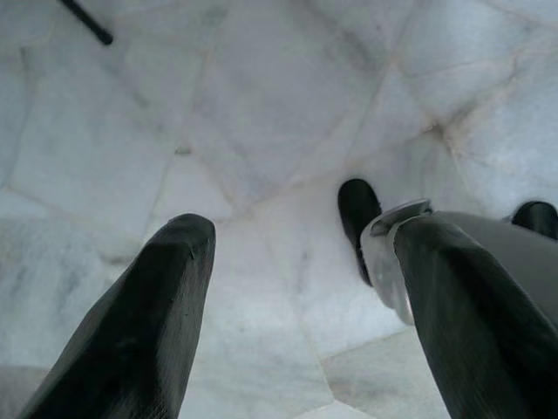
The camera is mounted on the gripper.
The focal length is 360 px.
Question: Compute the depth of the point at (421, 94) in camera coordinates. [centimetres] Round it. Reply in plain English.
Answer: The estimated depth of the point at (421, 94) from the camera is 60cm.

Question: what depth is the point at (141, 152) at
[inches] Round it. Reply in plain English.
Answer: Looking through the camera, the point at (141, 152) is about 26in away.

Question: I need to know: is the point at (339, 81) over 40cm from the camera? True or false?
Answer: true

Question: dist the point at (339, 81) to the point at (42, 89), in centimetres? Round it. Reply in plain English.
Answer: The estimated distance from the point at (42, 89) to the point at (339, 81) is 57cm.

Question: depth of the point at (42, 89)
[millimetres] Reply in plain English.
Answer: The camera sees the point at (42, 89) at a depth of 683mm.

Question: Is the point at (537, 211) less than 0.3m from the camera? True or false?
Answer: false

